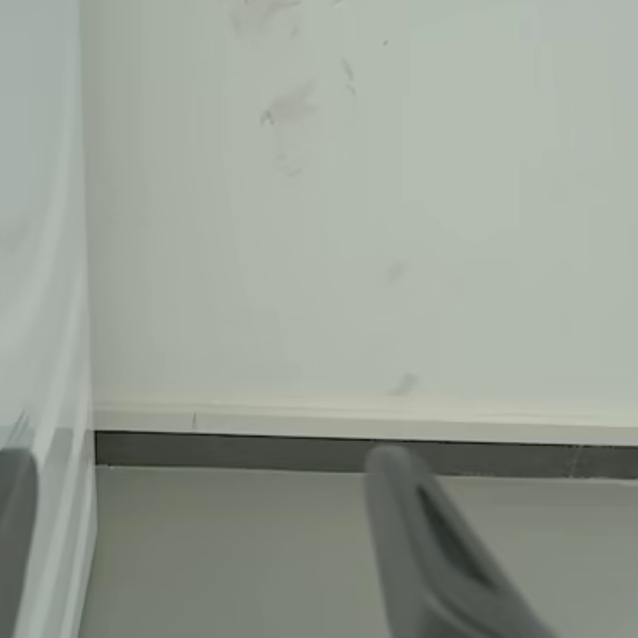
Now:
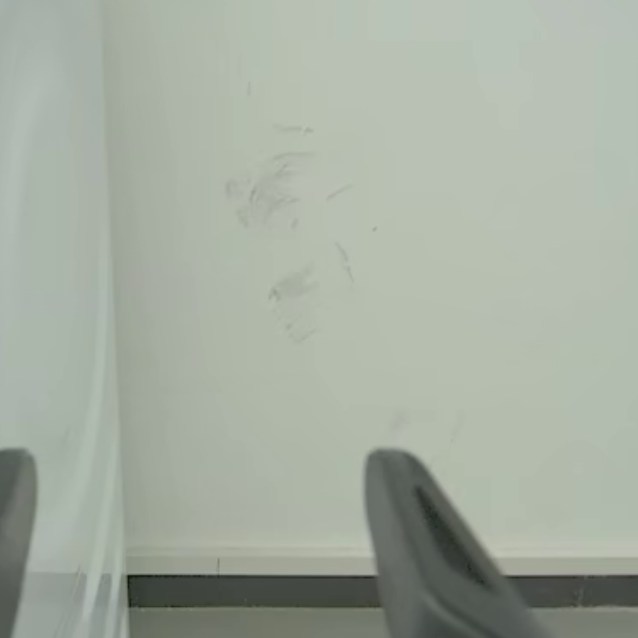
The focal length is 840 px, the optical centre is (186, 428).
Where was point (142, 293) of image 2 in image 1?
[117, 110]
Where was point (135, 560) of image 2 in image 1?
[102, 415]
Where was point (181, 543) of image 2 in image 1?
[155, 398]
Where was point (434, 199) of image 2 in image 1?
[455, 8]
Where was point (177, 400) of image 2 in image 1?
[155, 238]
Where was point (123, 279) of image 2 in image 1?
[96, 93]
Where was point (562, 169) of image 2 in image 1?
out of view
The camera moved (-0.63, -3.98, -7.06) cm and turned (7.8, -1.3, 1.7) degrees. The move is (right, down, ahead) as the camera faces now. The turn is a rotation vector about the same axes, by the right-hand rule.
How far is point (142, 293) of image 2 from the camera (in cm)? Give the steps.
In image 1: (117, 110)
Lens distortion: small
Corrected for the turn = (117, 110) rotated by (-7.8, 1.3, -1.7) degrees = (131, 237)
Shift in y = 237 - 293 = -56 px
Pixels from centre = 237 - 428 = -191 px
Depth = (focal length × move down - pixels from centre × move ahead) / shift = (840 × (-3.98) - (-191) × (-7.06)) / (-56) = (-3343.2 - 1348.46) / (-56) = -4691.66 / (-56) = 83.8 cm
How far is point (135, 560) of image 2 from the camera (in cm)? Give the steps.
In image 1: (102, 415)
Lens distortion: small
Corrected for the turn = (102, 415) rotated by (-7.8, 1.3, -1.7) degrees = (122, 532)
Shift in y = 532 - 560 = -28 px
Pixels from centre = 532 - 428 = 104 px
Depth = (focal length × move down - pixels from centre × move ahead) / shift = (840 × (-3.98) - 104 × (-7.06)) / (-28) = (-3343.2 - (-734.24)) / (-28) = -2608.96 / (-28) = 93.2 cm
